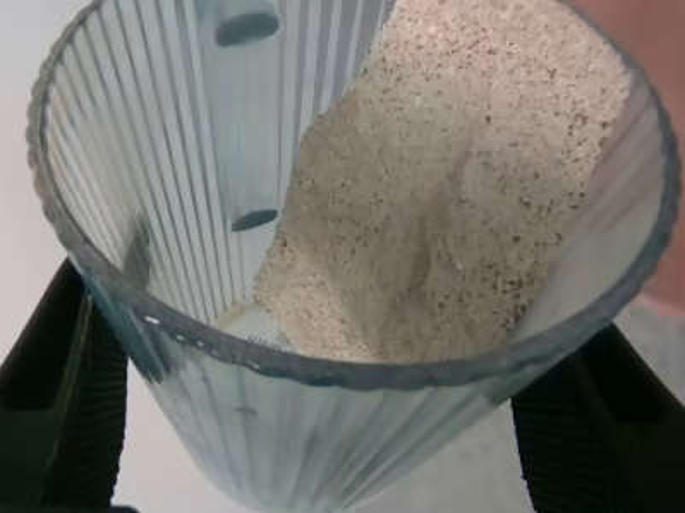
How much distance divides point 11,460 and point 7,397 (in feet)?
0.040

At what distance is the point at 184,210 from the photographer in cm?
13.1

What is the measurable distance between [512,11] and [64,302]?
0.097m

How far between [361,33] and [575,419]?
0.087 meters

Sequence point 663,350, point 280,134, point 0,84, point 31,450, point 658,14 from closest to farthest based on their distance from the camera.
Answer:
point 31,450, point 280,134, point 658,14, point 663,350, point 0,84

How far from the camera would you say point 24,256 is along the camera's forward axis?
16.12 inches

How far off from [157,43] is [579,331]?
0.089m

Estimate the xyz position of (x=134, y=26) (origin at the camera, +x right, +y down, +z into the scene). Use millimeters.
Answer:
(-38, -43, 98)

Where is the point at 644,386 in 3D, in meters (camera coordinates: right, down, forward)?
(0.044, 0.019, 0.088)

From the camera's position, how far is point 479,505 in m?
0.434

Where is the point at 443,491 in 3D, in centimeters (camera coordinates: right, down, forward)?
(8.4, 20.0, 48.3)

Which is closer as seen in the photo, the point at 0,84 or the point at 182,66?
the point at 182,66

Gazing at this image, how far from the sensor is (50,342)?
82 mm

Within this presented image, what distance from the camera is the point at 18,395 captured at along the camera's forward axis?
0.074 meters

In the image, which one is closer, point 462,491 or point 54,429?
point 54,429

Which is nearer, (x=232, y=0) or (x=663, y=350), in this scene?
(x=232, y=0)

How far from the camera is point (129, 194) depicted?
0.109 metres

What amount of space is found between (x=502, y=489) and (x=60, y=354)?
0.383 m

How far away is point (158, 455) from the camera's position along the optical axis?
60.3 cm

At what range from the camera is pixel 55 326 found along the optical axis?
0.276ft

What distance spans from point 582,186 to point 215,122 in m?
0.077

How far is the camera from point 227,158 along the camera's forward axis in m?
0.135

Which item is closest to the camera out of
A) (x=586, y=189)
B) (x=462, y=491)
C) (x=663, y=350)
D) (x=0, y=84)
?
(x=586, y=189)
